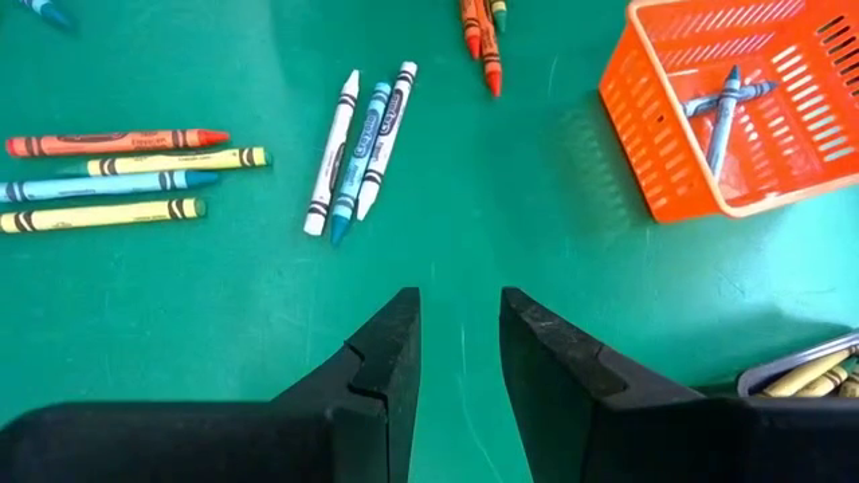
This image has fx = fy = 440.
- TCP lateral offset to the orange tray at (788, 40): 21.1 cm to the right
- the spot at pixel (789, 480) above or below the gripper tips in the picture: below
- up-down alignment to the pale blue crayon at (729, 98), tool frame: 4.4 cm up
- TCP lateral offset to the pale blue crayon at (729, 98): 16.4 cm to the right
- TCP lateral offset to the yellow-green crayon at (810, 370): 18.4 cm to the right
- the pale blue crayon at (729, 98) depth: 25.1 cm
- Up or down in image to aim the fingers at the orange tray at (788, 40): up
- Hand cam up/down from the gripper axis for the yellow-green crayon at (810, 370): down
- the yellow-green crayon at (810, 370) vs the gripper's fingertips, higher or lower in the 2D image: lower
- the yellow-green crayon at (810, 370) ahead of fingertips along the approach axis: 8.7 cm
